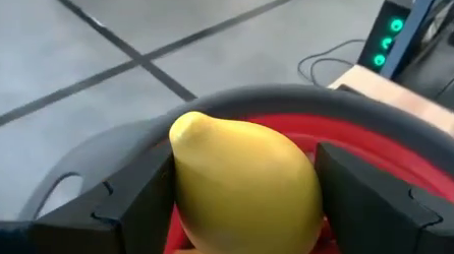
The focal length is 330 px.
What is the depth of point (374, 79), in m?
0.582
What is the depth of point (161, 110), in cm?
165.0
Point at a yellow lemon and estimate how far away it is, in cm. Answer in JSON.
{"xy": [246, 188], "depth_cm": 8.4}
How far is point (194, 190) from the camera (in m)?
0.087
